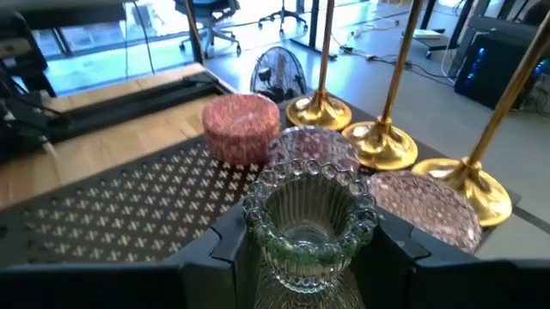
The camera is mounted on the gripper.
> The round pink patterned tin near [241, 116]: how wide in m?
About 0.056 meters across.
> The round pink patterned tin near [241, 116] is how far from the camera in m?
The depth is 0.212 meters.
